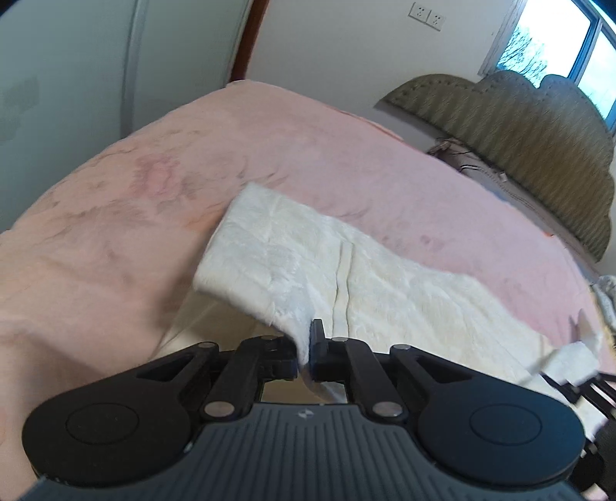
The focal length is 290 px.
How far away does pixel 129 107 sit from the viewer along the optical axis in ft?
2.275

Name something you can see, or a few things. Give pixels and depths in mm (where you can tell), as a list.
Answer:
- pink bed cover (134,215): 220 mm
- window (558,42)
- padded olive headboard (519,127): 1088 mm
- pale wardrobe door (77,77)

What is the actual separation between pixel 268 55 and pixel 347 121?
1034 mm

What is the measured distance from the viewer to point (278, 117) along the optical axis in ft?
1.509

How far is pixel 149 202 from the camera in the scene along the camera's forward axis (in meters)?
0.235

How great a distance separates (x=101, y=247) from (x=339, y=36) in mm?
1438

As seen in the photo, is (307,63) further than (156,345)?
Yes

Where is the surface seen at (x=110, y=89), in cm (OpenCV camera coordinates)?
(-54.9, -47.7, 56.0)

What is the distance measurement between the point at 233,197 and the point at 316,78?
131.1cm

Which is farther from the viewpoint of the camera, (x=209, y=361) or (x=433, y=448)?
(x=209, y=361)

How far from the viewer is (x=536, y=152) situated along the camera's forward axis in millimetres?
1133

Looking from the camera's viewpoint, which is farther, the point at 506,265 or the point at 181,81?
the point at 181,81

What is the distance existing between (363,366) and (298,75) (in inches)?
60.58

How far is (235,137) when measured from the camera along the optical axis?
36.2 cm

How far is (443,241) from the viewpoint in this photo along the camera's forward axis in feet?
1.279

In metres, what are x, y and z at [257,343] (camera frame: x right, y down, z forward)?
(-0.018, 0.031, 0.102)

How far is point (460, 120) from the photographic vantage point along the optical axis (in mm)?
1180

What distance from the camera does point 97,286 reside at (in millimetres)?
171
